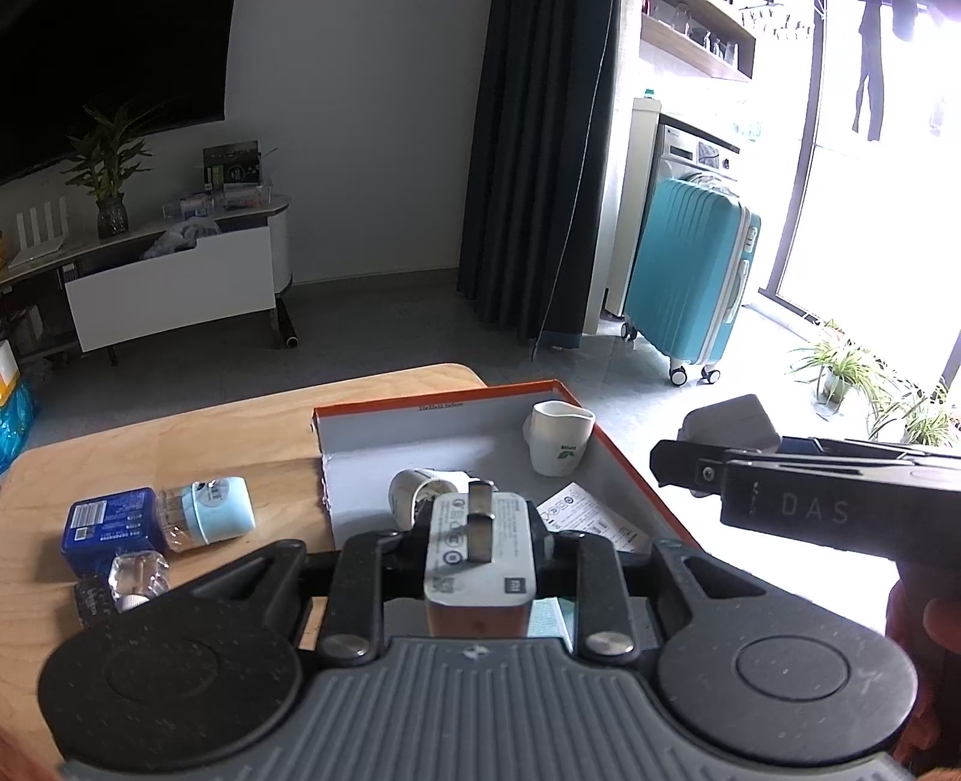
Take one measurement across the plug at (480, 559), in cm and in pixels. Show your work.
Physical size: about 2.4 cm
Endpoints: (426, 559), (533, 559)
Size in pixels = 533 - 426 = 107 px
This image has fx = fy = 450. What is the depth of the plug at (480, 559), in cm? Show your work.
Depth = focal length * physical size / size in pixels = 450 * 2.4 / 107 = 10.1 cm
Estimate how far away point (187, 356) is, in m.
1.18
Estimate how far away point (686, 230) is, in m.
1.17
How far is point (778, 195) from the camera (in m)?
1.93
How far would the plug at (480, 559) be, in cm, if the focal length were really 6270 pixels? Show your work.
Depth = focal length * physical size / size in pixels = 6270 * 2.4 / 107 = 140.6 cm
